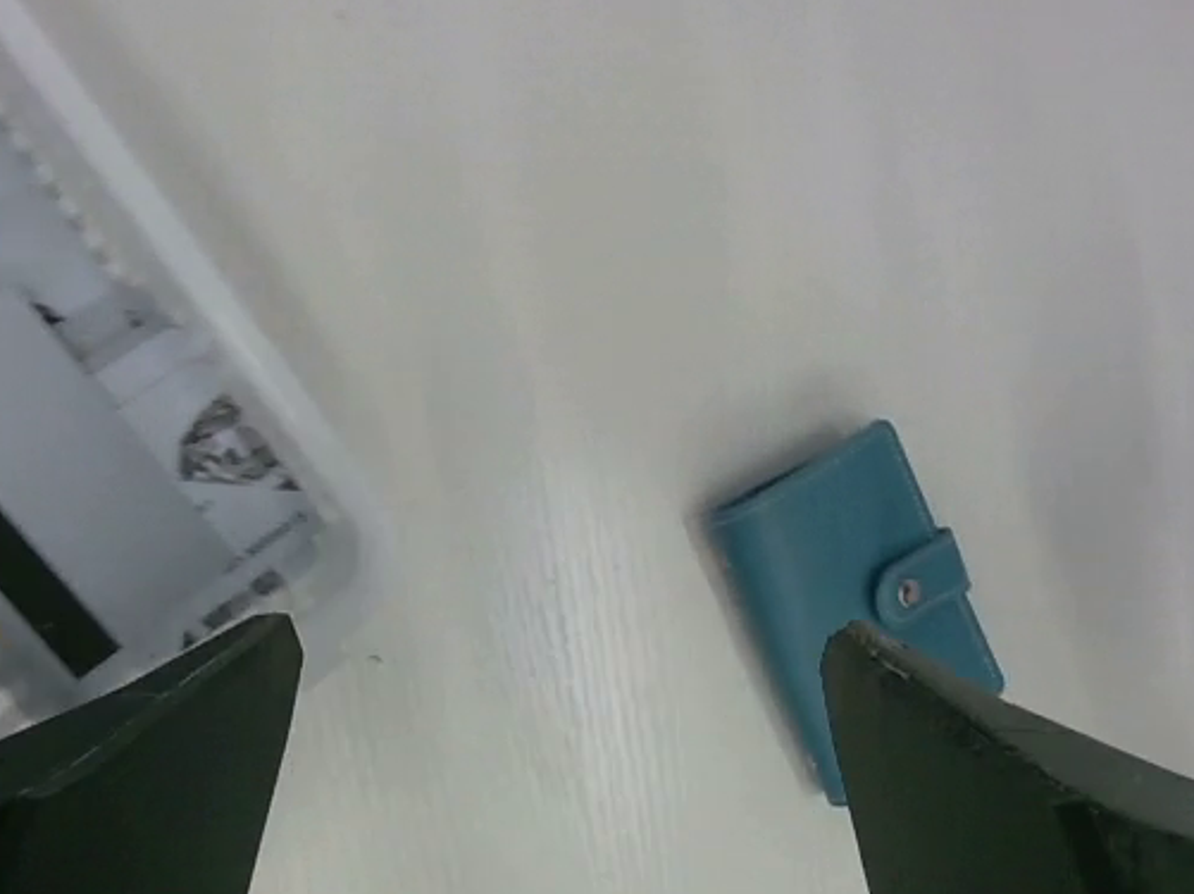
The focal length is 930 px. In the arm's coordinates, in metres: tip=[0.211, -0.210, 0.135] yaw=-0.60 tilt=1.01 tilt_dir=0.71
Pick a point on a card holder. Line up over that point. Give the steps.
Card holder: pixel (859, 597)
Going straight down, the gripper lands at: (399, 630)
Offset right in the image ≈ 0.142 m
Offset up in the image ≈ 0.009 m
Image right, in the arm's axes = (cos(yaw), sin(yaw)) = (cos(-0.60), sin(-0.60)) = (0.825, -0.565)
Image up, in the arm's axes = (-sin(yaw), cos(yaw)) = (0.565, 0.825)
Move = offset right · image right + offset up · image up = 0.142 · (0.825, -0.565) + 0.009 · (0.565, 0.825) = (0.122, -0.073) m
Goal = tip + move = (0.211, -0.210) + (0.122, -0.073) = (0.333, -0.283) m
Distance to move = √(0.122² + (-0.073)²) = 0.142 m
Already lined up (within 0.02 m)? 0.142 ≥ 0.02, so no
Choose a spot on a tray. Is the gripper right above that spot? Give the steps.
Tray: pixel (296, 463)
Going straight down, the gripper lands at: (399, 630)
Offset right in the image ≈ -0.029 m
Offset up in the image ≈ 0.046 m
Image right, in the arm's axes = (cos(yaw), sin(yaw)) = (cos(-0.60), sin(-0.60)) = (0.825, -0.565)
Image up, in the arm's axes = (-sin(yaw), cos(yaw)) = (0.565, 0.825)
Move = offset right · image right + offset up · image up = -0.029 · (0.825, -0.565) + 0.046 · (0.565, 0.825) = (0.002, 0.054) m
Goal = tip + move = (0.211, -0.210) + (0.002, 0.054) = (0.213, -0.156) m
Distance to move = √(0.002² + 0.054²) = 0.054 m
Lined up (within 0.02 m)? 0.054 ≥ 0.02, so no
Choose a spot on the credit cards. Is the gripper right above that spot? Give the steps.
Credit cards: pixel (1, 430)
Going straight down, the gripper lands at: (399, 630)
Offset right in the image ≈ -0.101 m
Offset up in the image ≈ 0.050 m
Image right, in the arm's axes = (cos(yaw), sin(yaw)) = (cos(-0.60), sin(-0.60)) = (0.825, -0.565)
Image up, in the arm's axes = (-sin(yaw), cos(yaw)) = (0.565, 0.825)
Move = offset right · image right + offset up · image up = -0.101 · (0.825, -0.565) + 0.050 · (0.565, 0.825) = (-0.055, 0.098) m
Goal = tip + move = (0.211, -0.210) + (-0.055, 0.098) = (0.156, -0.112) m
Distance to move = √((-0.055)² + 0.098²) = 0.112 m
Lined up (within 0.02 m)? 0.112 ≥ 0.02, so no
